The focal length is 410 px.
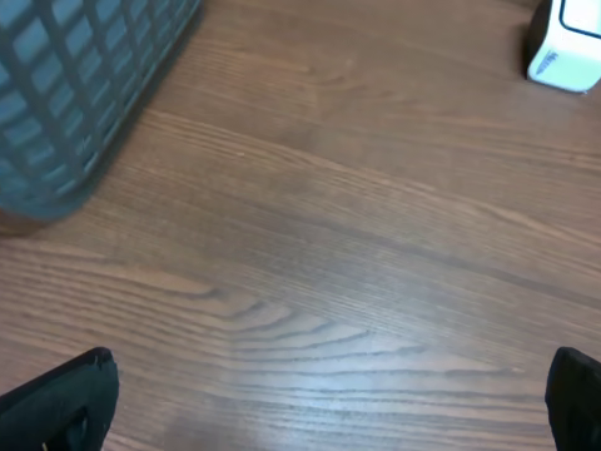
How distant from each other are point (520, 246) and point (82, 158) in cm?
39.8

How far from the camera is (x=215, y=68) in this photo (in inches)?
18.12

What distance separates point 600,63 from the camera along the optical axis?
0.464 m

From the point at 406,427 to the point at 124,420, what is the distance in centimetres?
20.6

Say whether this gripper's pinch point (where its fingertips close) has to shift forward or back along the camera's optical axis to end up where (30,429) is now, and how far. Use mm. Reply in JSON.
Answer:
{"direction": "back", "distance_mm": 24}

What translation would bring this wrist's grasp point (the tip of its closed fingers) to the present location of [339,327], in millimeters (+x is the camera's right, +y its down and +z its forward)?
(28, 51, 241)

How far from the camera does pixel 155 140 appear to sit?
40.6 cm

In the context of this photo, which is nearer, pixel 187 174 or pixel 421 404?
pixel 421 404

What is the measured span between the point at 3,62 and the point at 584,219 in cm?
50.1

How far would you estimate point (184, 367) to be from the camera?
1.024 feet

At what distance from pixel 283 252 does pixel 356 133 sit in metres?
0.162

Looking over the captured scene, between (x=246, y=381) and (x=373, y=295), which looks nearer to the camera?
(x=246, y=381)

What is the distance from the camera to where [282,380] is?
31.4cm

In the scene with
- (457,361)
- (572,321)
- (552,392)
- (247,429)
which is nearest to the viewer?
(552,392)

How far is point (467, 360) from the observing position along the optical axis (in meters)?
0.333

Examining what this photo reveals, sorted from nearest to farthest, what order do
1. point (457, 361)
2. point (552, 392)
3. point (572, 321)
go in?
1. point (552, 392)
2. point (457, 361)
3. point (572, 321)

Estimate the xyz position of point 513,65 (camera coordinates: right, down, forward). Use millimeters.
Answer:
(283, -212, 519)

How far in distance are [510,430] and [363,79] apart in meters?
0.385

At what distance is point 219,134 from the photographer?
41.7cm

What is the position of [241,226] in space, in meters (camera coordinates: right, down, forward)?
(-0.053, 0.001, 0.372)

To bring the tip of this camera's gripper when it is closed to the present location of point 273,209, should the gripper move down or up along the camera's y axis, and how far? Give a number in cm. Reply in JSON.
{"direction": "up", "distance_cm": 4.9}

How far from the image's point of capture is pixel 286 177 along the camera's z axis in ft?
1.314

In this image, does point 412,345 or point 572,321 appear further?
point 572,321

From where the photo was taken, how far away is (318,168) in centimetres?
40.9

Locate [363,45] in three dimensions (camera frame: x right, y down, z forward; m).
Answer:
(0.080, -0.226, 0.506)

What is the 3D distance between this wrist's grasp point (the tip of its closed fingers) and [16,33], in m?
0.235

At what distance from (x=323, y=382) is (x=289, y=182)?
7.34 inches
